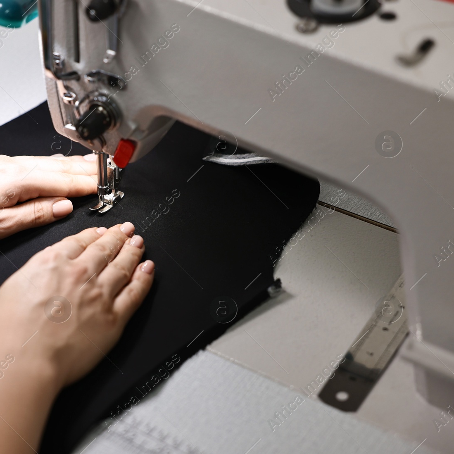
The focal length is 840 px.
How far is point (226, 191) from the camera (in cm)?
62.6
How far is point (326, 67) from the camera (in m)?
0.454
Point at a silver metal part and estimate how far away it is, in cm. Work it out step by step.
Pixel: (369, 352)
Edge pixels: (336, 407), (404, 278)
Apparent size = sqrt((404 - 336)^2 + (407 - 278)^2) = 146 px
Actual size: about 9.1 cm
Distance from the camera = focal length * actual size / apparent size = 840 * 9.1 / 146 = 52.4 cm
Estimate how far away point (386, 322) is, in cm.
53.9
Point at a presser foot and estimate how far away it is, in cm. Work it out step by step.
Pixel: (107, 183)
Edge pixels: (104, 153), (108, 210)
Apparent size = sqrt((108 - 104)^2 + (210 - 153)^2) = 57 px
Actual size: about 4.1 cm
Distance from the camera = focal length * actual size / apparent size = 840 * 4.1 / 57 = 60.4 cm
